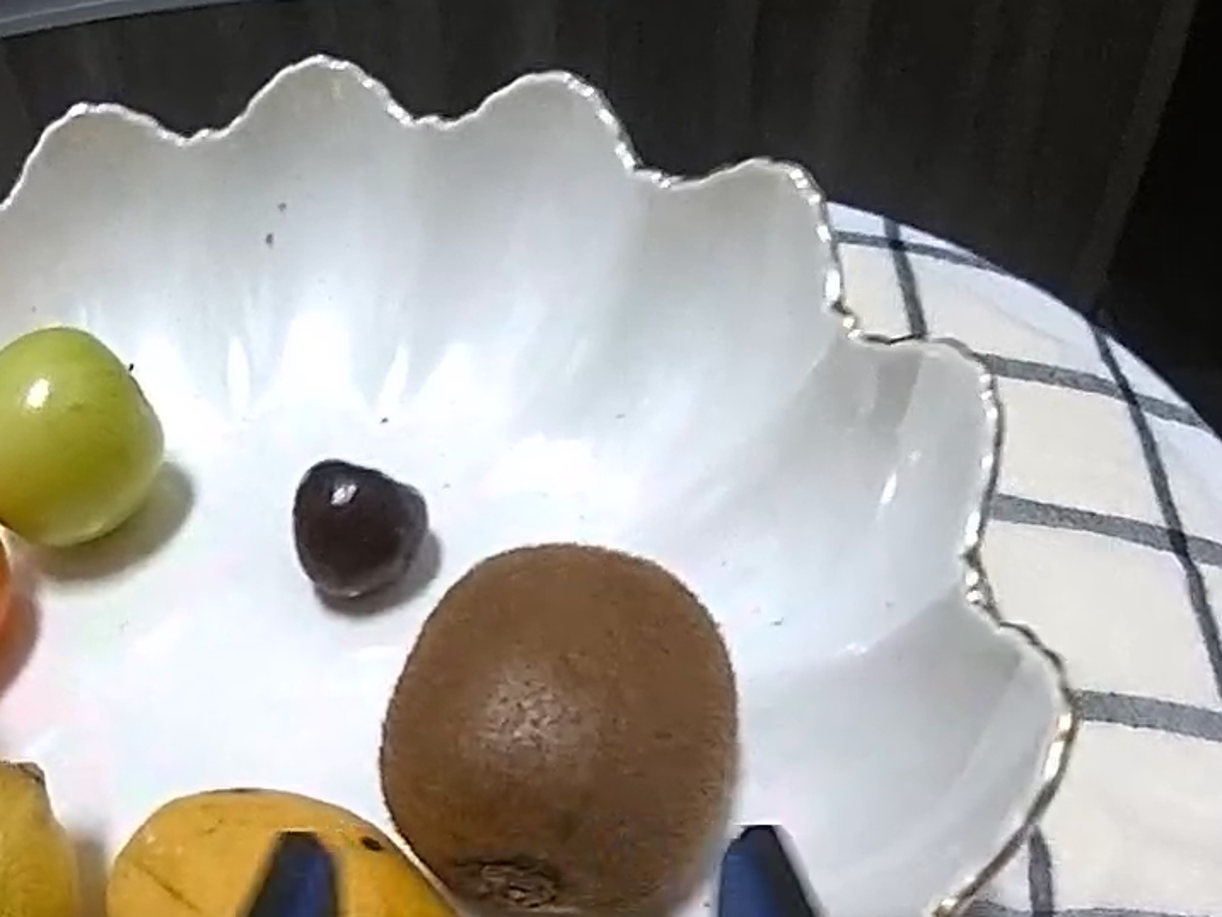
Tell me how wide the dark cherry located at (360,525) is.
Roughly 27 millimeters.

how wide is the kiwi located at (560,718), more than 32 millimeters?
Yes.

Which lies at a shorter distance from the camera: the kiwi located at (560,718) or the green plum located at (58,448)?
The kiwi.

closer to camera: the white scalloped bowl located at (570,340) or the dark cherry located at (360,525)?
The dark cherry.

